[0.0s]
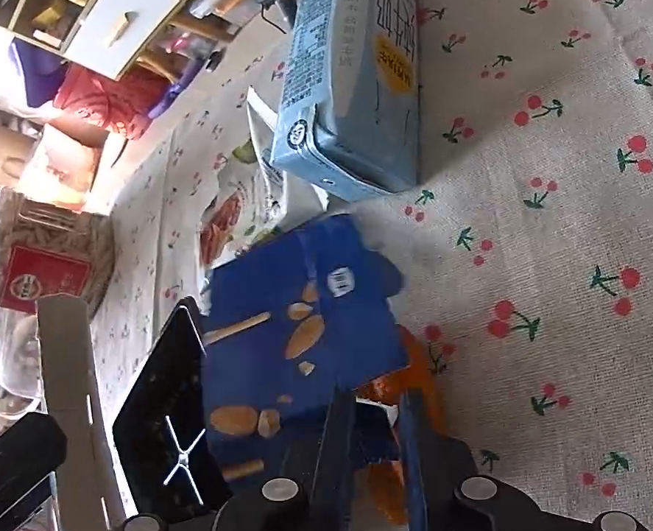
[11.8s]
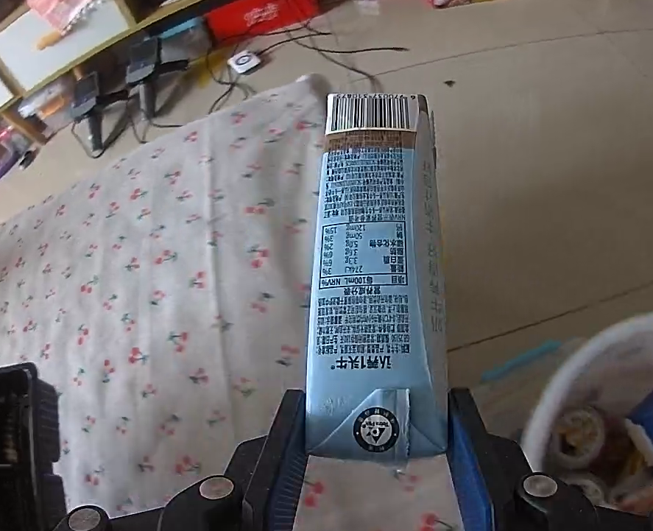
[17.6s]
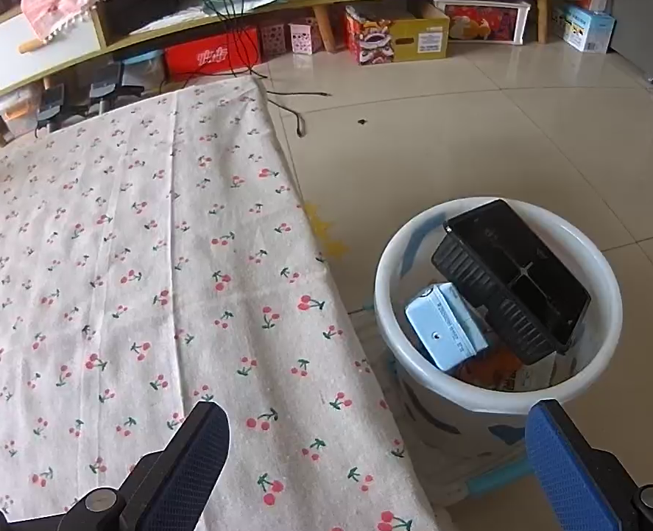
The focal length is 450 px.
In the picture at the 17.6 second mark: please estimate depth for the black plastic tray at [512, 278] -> The distance between the camera and the black plastic tray at [512, 278] comes out to 27.9 centimetres.
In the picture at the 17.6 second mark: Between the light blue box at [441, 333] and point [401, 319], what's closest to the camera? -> Between the light blue box at [441, 333] and point [401, 319], the one that comes first in depth is the light blue box at [441, 333].
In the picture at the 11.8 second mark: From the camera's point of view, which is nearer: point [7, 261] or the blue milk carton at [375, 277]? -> Between point [7, 261] and the blue milk carton at [375, 277], the one that comes first in depth is the blue milk carton at [375, 277].
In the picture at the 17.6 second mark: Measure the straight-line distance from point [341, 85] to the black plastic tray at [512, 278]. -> Between point [341, 85] and the black plastic tray at [512, 278], the distance is 97.9 centimetres.
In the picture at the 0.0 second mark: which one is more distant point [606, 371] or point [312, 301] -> Comparing how far point [606, 371] and point [312, 301] are from the camera, the farther is point [312, 301].
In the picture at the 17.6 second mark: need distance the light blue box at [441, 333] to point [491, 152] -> The light blue box at [441, 333] and point [491, 152] sit about 74.7 centimetres from each other.
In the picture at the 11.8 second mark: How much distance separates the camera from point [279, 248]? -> Looking through the camera, point [279, 248] is about 29.5 centimetres away.
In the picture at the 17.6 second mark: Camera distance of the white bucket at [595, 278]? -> The camera is separated from the white bucket at [595, 278] by 31.0 centimetres.
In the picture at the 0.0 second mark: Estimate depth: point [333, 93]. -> The camera sees point [333, 93] at a depth of 14.4 centimetres.
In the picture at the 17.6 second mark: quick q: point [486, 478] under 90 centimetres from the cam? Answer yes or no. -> yes
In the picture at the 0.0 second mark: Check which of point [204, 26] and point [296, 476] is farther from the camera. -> Seen from the camera, of point [204, 26] and point [296, 476] the further one is point [204, 26].
